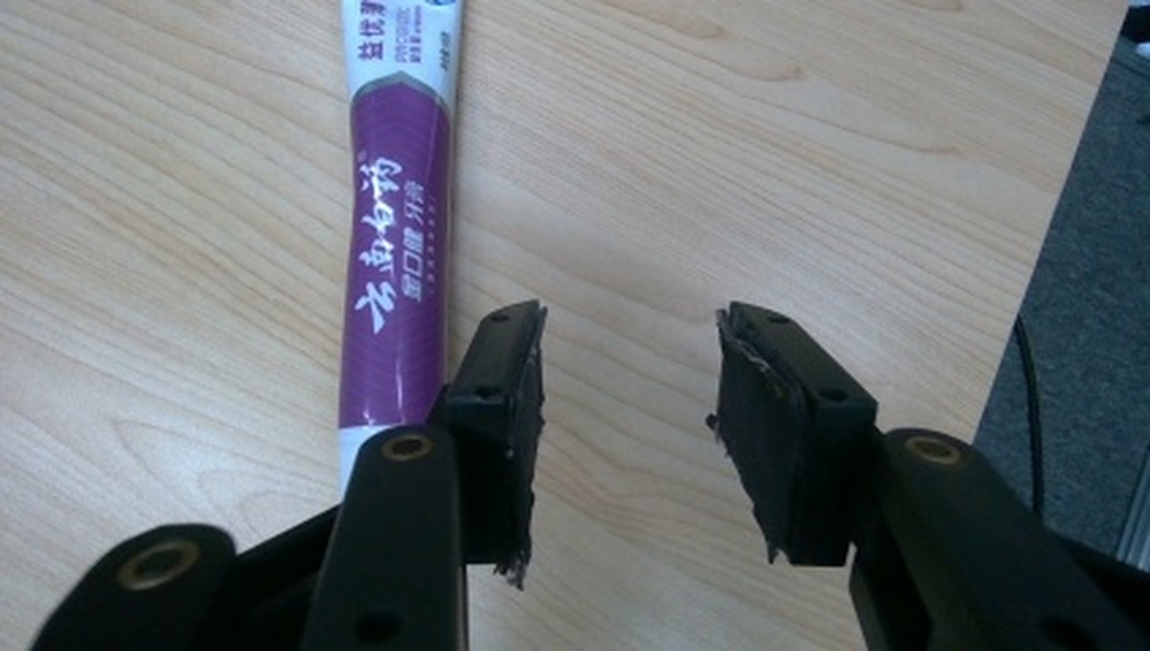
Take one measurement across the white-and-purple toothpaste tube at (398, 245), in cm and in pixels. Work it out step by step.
Actual span ~ 2.7 cm
Opposite edges: (352, 245), (447, 245)
Apparent span = 447 - 352 = 95 px
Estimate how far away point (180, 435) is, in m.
0.180
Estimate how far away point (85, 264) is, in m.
0.189
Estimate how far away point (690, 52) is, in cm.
22.2
